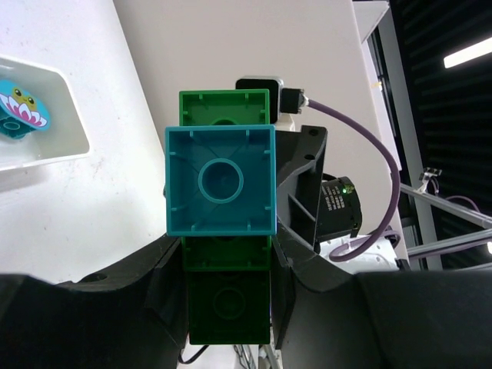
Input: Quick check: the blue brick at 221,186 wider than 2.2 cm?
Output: Yes
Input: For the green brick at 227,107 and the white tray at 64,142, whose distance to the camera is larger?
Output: Farther: the white tray
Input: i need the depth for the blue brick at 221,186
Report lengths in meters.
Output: Estimated at 0.098 m.
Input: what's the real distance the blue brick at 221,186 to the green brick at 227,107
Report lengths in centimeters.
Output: Just about 3.2 cm.
